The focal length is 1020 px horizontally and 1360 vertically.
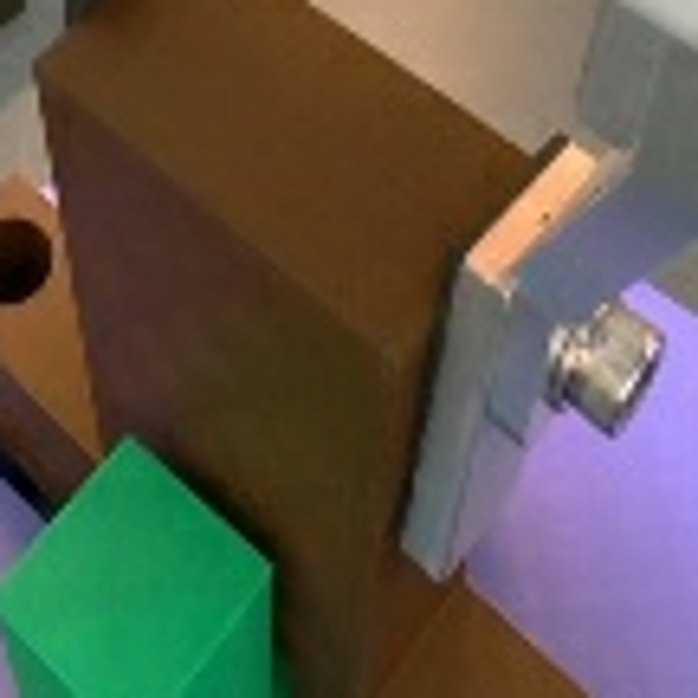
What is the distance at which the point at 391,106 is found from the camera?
0.140m

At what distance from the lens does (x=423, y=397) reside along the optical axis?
0.418ft

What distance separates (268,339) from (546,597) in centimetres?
10.2

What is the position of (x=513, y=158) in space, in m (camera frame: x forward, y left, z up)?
(0.136, -0.020, 0.018)

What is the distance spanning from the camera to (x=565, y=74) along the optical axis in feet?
1.282

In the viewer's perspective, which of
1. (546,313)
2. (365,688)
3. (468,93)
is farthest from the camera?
(468,93)

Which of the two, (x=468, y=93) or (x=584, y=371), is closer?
(x=584, y=371)

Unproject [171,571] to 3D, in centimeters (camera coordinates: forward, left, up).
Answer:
(14.4, 2.6, -2.4)

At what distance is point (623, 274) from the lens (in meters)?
0.110

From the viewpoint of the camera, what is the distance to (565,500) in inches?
8.83

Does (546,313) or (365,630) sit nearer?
(546,313)

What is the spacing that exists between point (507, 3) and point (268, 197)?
30.3 centimetres

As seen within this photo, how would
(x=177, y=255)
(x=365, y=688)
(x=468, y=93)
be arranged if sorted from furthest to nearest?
(x=468, y=93), (x=365, y=688), (x=177, y=255)

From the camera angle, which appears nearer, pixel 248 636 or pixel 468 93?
pixel 248 636

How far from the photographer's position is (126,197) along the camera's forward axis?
140 millimetres

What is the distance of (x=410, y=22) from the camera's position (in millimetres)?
403

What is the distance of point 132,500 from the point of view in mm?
152

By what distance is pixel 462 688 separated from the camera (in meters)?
0.178

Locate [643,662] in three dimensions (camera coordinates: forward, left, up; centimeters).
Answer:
(20.5, -5.8, -4.7)

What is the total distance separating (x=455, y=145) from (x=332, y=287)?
0.083ft

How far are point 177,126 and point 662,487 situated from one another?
0.447 ft

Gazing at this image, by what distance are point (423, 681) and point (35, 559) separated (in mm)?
72
